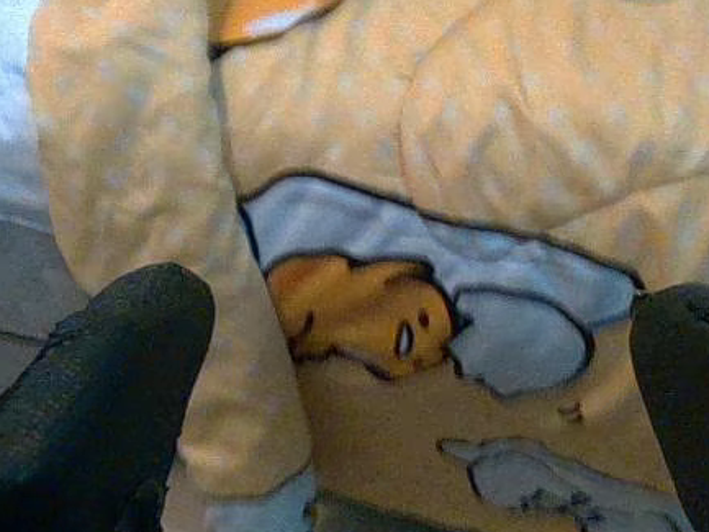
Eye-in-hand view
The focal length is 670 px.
Ranking point <451, 437> and point <153, 128> by depth, the farther comes out as point <451, 437>.
The range from the camera to point <555, 313> is 390 millimetres.
The distance separating point <555, 313> and point <418, 468> is roughly 252 millimetres.
Point <492, 333> sits 411 millimetres from the camera.
Judging by eye, point <418, 468> is 583 millimetres from the camera.
The distance between the lens and point <441, 342> is 426 millimetres.
